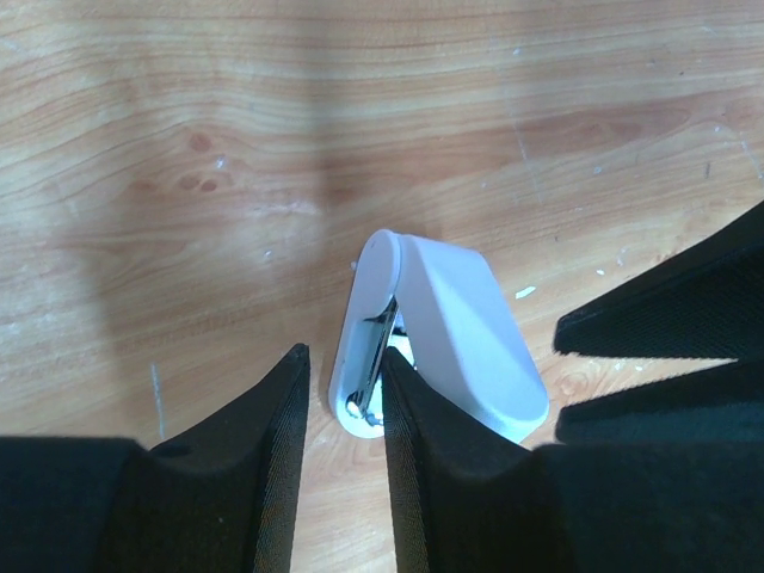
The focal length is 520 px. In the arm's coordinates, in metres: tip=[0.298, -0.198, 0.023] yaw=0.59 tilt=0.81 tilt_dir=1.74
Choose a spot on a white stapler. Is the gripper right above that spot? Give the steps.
White stapler: pixel (453, 324)
Going straight down, the gripper lands at: (332, 348)
Offset right in the picture ~ 0.011 m
Offset up in the picture ~ 0.016 m
Picture right, in the arm's axes = (cos(yaw), sin(yaw)) = (cos(0.59), sin(0.59)) = (0.831, 0.556)
Picture up, in the arm's axes = (-sin(yaw), cos(yaw)) = (-0.556, 0.831)
Move = offset right * picture right + offset up * picture up = 0.011 * (0.831, 0.556) + 0.016 * (-0.556, 0.831) = (0.000, 0.019) m
Goal = tip + move = (0.298, -0.198) + (0.000, 0.019) = (0.298, -0.179) m
Distance to move = sqrt(0.000**2 + 0.019**2) = 0.019 m
Lined up (within 0.02 m)? 0.019 < 0.02, so yes
